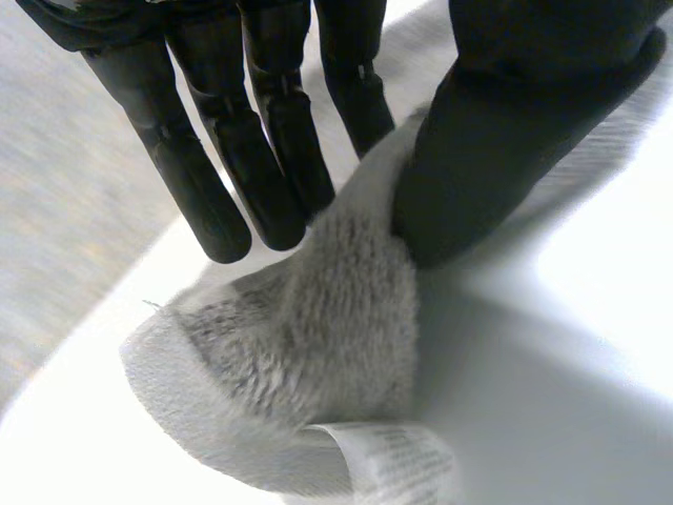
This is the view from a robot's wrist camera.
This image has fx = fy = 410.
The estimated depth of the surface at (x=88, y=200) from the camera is 59.4 centimetres.
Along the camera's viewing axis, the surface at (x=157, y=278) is 56.4 centimetres out.
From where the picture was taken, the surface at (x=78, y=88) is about 56.7 centimetres away.
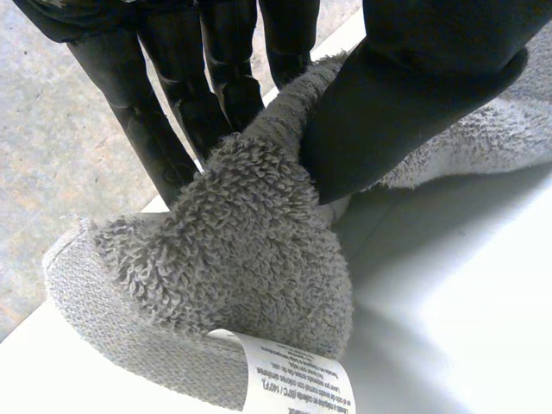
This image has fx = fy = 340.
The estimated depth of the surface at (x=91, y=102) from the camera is 60.9 centimetres.
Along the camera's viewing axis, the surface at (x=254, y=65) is 75.8 centimetres out.
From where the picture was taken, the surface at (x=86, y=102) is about 60.5 centimetres away.
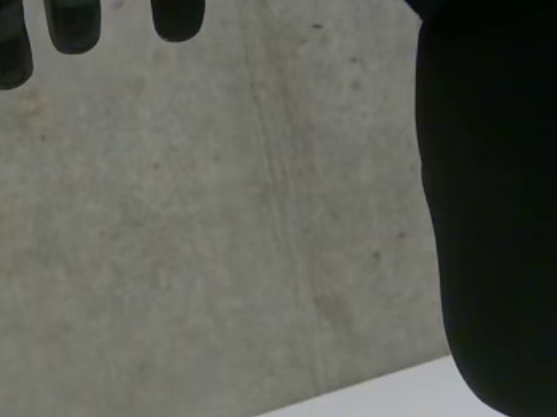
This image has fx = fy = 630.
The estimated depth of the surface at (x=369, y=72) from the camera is 76.4 centimetres.
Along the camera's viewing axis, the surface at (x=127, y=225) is 68.6 centimetres out.
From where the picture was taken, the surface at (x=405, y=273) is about 79.8 centimetres away.
